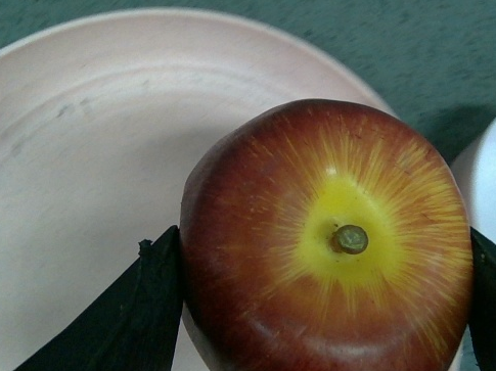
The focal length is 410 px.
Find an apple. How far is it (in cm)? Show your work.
Position in the image: (326, 240)
Edge pixels: (181, 252), (470, 252)
Size in the image = 470 - 181 = 289 px
Physical size ≈ 6.2 cm
Depth = focal length · physical size / size in the image = 410 · 6.2 / 289 = 8.8 cm
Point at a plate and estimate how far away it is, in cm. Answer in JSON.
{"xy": [86, 123], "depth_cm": 17.4}
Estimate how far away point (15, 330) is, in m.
0.152
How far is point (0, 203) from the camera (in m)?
0.159
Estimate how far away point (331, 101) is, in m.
0.099
